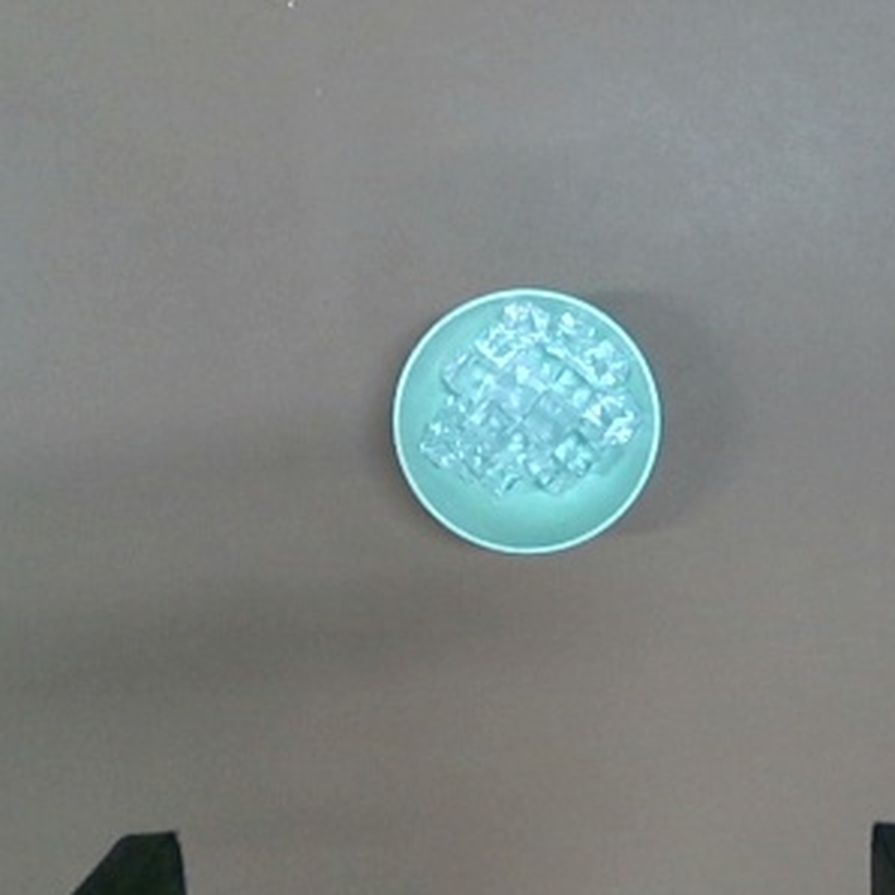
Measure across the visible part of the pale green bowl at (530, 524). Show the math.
Real span ≈ 13.5 cm
Opposite edges: (394, 420), (659, 420)
Span in the image = 659 − 394 = 265 px
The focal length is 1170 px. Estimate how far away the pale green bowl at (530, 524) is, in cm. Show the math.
Depth = focal length × real span ÷ span in the image = 1170 × 13.5 ÷ 265 = 59.6 cm
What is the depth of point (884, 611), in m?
0.652
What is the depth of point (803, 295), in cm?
62.8
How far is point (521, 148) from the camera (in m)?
0.615
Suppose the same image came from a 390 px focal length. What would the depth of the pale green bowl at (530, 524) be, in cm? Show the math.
Depth = focal length × real span ÷ span in the image = 390 × 13.5 ÷ 265 = 19.9 cm
